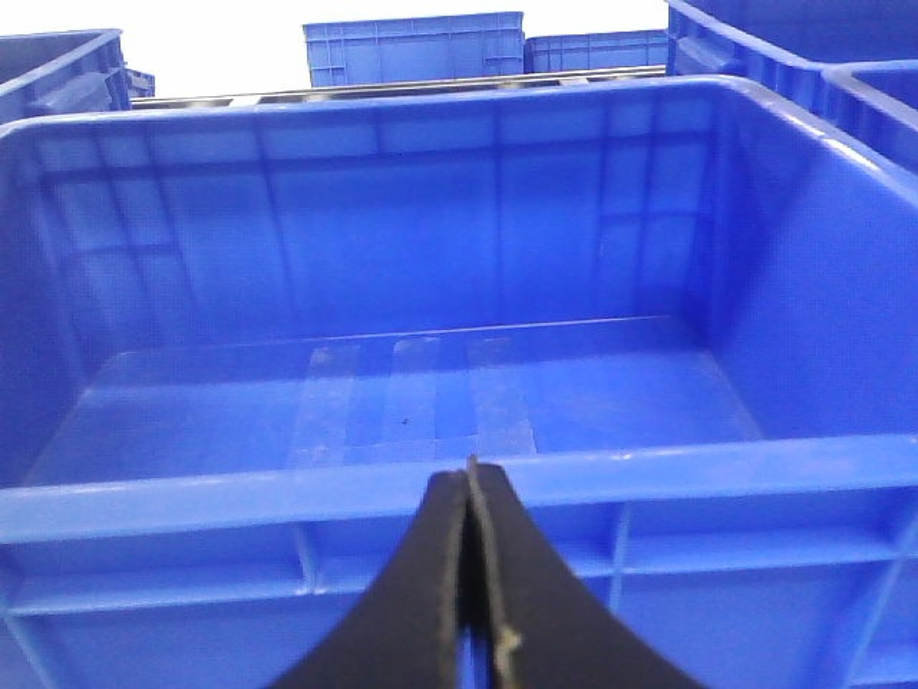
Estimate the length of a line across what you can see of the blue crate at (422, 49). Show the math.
Physical size ≈ 31.2 cm
Edge pixels: (309, 55), (522, 42)
Size in the image = sqrt((522 - 309)^2 + (55 - 42)^2) = 213 px
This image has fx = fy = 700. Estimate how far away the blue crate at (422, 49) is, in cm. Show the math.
Distance = focal length * physical size / size in the image = 700 * 31.2 / 213 = 102.5 cm
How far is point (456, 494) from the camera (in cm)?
10.2
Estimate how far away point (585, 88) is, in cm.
38.6
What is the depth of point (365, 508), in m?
0.14
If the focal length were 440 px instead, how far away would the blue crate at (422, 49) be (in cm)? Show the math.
Distance = focal length * physical size / size in the image = 440 * 31.2 / 213 = 64.5 cm
